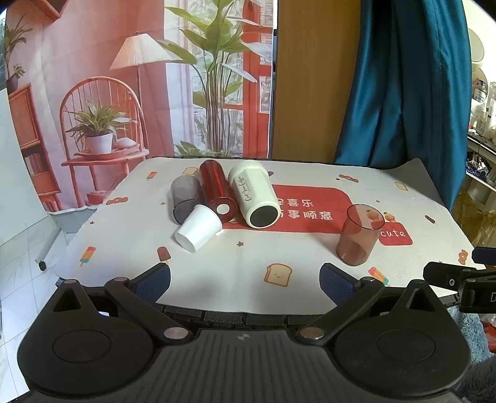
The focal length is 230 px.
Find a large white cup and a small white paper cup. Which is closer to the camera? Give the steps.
Large white cup: pixel (253, 194), depth ≈ 42.7 cm
Small white paper cup: pixel (198, 228), depth ≈ 38.5 cm
Depths: 38.5 < 42.7
Closer to the camera: small white paper cup
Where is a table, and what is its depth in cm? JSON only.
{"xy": [304, 254], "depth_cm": 40.2}
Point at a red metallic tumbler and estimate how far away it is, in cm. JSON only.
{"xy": [218, 194], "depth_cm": 45.5}
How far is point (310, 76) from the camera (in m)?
0.645
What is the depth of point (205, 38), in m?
0.637
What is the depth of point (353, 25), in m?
0.456
